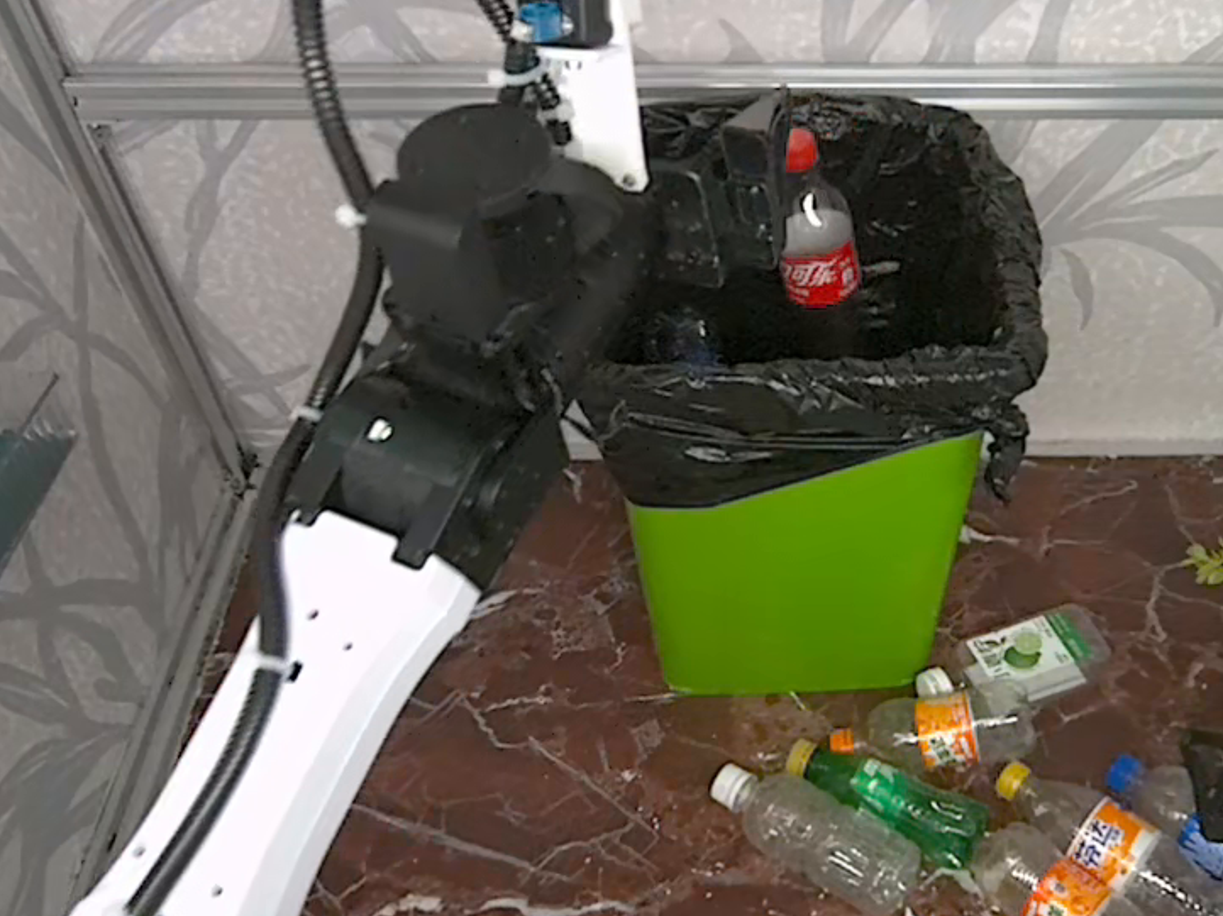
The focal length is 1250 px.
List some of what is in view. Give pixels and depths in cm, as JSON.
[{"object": "long clear bottle white cap", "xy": [800, 823], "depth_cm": 92.1}, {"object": "green sprite bottle yellow cap", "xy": [944, 823], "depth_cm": 91.6}, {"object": "clear bottle blue cap", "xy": [1167, 862], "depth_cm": 91.5}, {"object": "green plastic trash bin", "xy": [832, 574], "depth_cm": 94.5}]
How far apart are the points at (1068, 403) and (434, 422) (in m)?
0.89
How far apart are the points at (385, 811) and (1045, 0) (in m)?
0.81
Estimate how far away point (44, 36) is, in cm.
92.2
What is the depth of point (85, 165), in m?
0.99
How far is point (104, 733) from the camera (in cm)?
106.4
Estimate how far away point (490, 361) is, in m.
0.48
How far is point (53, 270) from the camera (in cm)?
99.3
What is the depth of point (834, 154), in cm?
94.4
